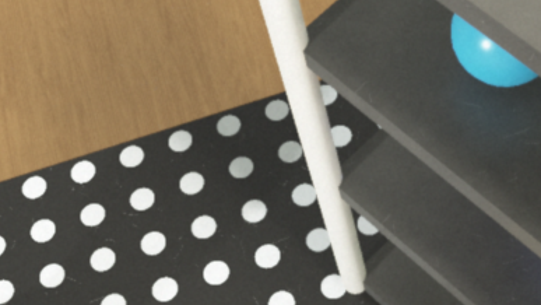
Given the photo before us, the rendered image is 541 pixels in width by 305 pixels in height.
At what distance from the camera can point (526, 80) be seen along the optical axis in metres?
0.614

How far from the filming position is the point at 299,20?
0.651 m

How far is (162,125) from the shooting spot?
1.858 m

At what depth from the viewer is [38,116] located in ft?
6.248

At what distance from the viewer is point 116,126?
187.1 centimetres

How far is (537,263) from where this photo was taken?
2.486 ft

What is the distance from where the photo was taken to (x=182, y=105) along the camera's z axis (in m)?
1.870

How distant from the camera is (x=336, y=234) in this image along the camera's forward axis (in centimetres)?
86.8
